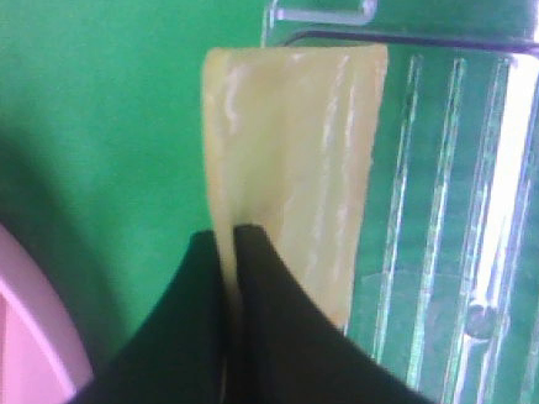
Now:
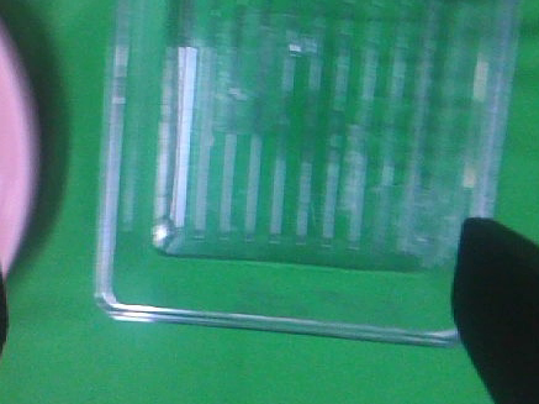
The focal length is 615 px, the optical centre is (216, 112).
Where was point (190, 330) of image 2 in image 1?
out of view
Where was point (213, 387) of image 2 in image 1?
out of view
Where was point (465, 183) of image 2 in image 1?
out of view
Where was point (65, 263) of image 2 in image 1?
out of view
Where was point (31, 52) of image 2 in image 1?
[84, 285]
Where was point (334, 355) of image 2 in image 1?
out of view
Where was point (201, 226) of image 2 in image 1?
out of view
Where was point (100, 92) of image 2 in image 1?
hidden
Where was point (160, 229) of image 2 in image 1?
out of view
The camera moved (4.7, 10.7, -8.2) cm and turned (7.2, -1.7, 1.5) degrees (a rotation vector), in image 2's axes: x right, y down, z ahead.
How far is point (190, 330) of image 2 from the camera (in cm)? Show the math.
Match in image 1: out of view, so can't triangulate
Depth ≈ 27.4 cm
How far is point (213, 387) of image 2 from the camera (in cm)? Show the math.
Match in image 1: out of view, so can't triangulate
Depth ≈ 27.5 cm
